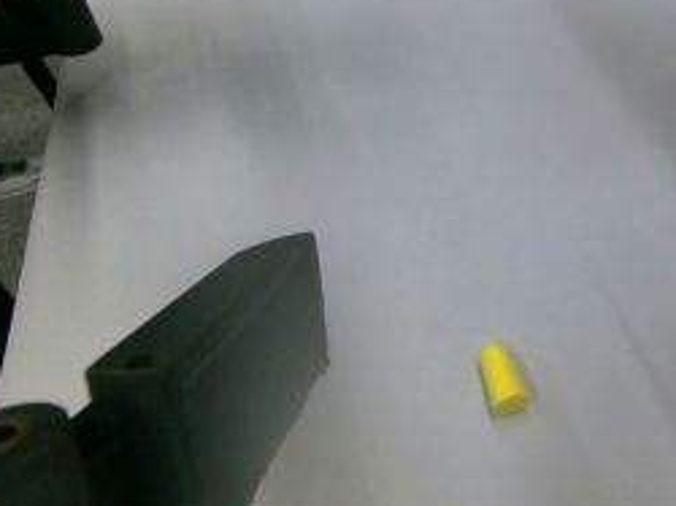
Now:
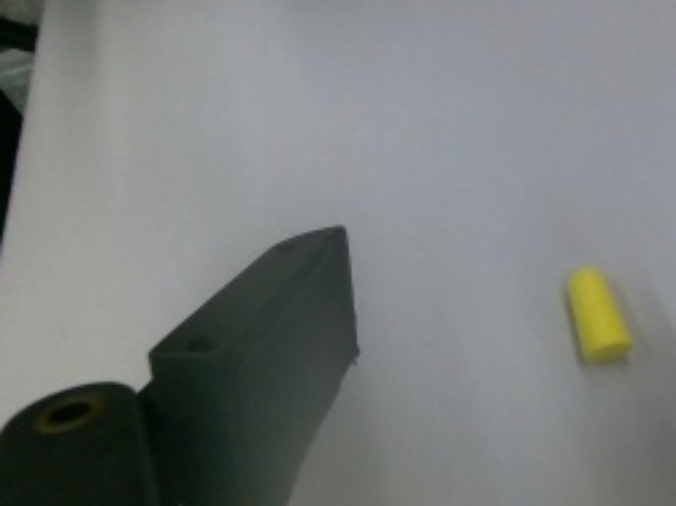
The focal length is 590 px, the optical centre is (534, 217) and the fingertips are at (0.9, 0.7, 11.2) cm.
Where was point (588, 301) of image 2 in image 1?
[494, 367]
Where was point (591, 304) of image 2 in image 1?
[497, 369]
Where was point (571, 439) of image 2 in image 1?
[485, 474]
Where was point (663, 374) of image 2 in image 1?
[554, 421]
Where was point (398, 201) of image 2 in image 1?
[346, 296]
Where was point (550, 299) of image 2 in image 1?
[466, 367]
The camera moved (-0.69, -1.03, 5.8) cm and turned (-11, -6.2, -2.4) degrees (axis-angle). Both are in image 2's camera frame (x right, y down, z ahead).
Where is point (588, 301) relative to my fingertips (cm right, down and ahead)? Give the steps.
Match in image 1: (494, 367)
Lens distortion: small
Without the rotation = (494, 367) rotated by (11, 6.2, 2.4) degrees = (555, 250)
Parallax in y = 250 - 301 = -51 px
Pixels from centre = 250 - 217 = 33 px
Depth = (focal length × move down - pixels from centre × move ahead) / parallax = (590 × (-1.03) - 33 × 5.8) / (-51) = (-607.7 - 191.4) / (-51) = -799.1 / (-51) = 15.7 cm
Right of the camera = (x - centre x) × depth / focal length = (588 - 534) × 15.7 / 590 = 1.4 cm
Down from the camera = (y - centre y) × depth / focal length = (301 - 217) × 15.7 / 590 = 2.2 cm
Offset = (right, down, depth) - fingertips = (1.4, 2.2, 15.7) - (0.9, 0.7, 11.2) = (0.5, 1.5, 4.5) cm
Between the fingers? no
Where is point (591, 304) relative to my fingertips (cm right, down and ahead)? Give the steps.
Match in image 1: (497, 369)
Lens distortion: small
Without the rotation = (497, 369) rotated by (11, 6.2, 2.4) degrees = (557, 252)
Parallax in y = 252 - 304 = -52 px
Pixels from centre = 252 - 217 = 35 px
Depth = (focal length × move down - pixels from centre × move ahead) / parallax = (590 × (-1.03) - 35 × 5.8) / (-52) = (-607.7 - 203) / (-52) = -810.7 / (-52) = 15.6 cm
Right of the camera = (x - centre x) × depth / focal length = (591 - 534) × 15.6 / 590 = 1.5 cm
Down from the camera = (y - centre y) × depth / focal length = (304 - 217) × 15.6 / 590 = 2.3 cm
Offset = (right, down, depth) - fingertips = (1.5, 2.3, 15.6) - (0.9, 0.7, 11.2) = (0.6, 1.6, 4.4) cm
Between the fingers? no
